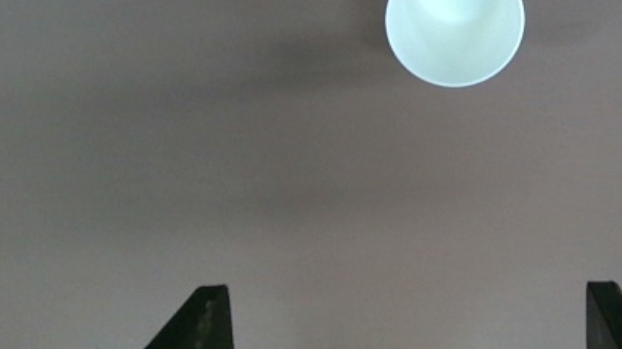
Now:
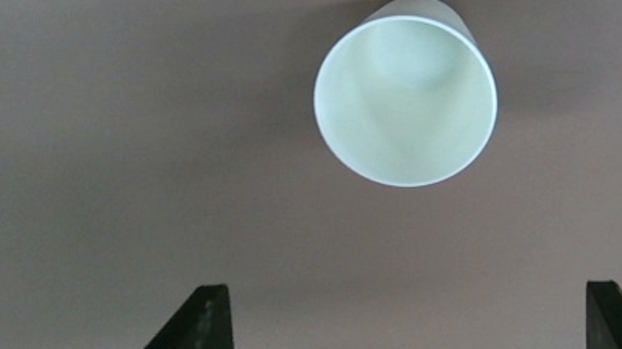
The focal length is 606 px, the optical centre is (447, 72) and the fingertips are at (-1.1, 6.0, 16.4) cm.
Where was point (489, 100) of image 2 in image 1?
[518, 22]
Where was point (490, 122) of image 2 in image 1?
[517, 40]
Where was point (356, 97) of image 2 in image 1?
[411, 20]
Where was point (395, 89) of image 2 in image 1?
[438, 18]
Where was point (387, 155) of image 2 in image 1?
[434, 63]
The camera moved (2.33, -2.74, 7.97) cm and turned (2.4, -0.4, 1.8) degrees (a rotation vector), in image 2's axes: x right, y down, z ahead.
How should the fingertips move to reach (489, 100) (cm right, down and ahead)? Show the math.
Match in image 1: (518, 22)
Lens distortion: small
With the camera's turn undone = (518, 22) rotated by (-2.4, 0.4, -1.8) degrees = (521, 45)
Parallax in y = 45 - 100 = -55 px
Pixels from centre = 45 - 72 = -27 px
Depth = (focal length × move down - pixels from centre × move ahead) / parallax = (606 × (-2.74) - (-27) × 7.97) / (-55) = (-1660.44 - (-215.19)) / (-55) = -1445.25 / (-55) = 26.3 cm
Right of the camera = (x - centre x) × depth / focal length = (489 - 447) × 26.3 / 606 = 1.8 cm
Down from the camera = (y - centre y) × depth / focal length = (100 - 72) × 26.3 / 606 = 1.2 cm
Offset = (right, down, depth) - fingertips = (1.8, 1.2, 26.3) - (-1.1, 6.0, 16.4) = (2.9, -4.8, 9.9) cm
Would the fingertips close on that exact spot? no
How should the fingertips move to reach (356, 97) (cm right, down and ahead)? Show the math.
Match in image 1: (411, 20)
Lens distortion: small
With the camera's turn undone = (411, 20) rotated by (-2.4, 0.4, -1.8) degrees = (414, 47)
Parallax in x = 414 - 356 = 58 px
Pixels from centre = 414 - 447 = -33 px
Depth = (focal length × move right - pixels from centre × move ahead) / parallax = (606 × 2.33 - (-33) × 7.97) / 58 = (1411.98 - (-263.01)) / 58 = 1674.99 / 58 = 28.9 cm
Right of the camera = (x - centre x) × depth / focal length = (356 - 447) × 28.9 / 606 = -4.3 cm
Down from the camera = (y - centre y) × depth / focal length = (97 - 72) × 28.9 / 606 = 1.2 cm
Offset = (right, down, depth) - fingertips = (-4.3, 1.2, 28.9) - (-1.1, 6.0, 16.4) = (-3.2, -4.8, 12.5) cm
Would the fingertips close on that exact spot? no
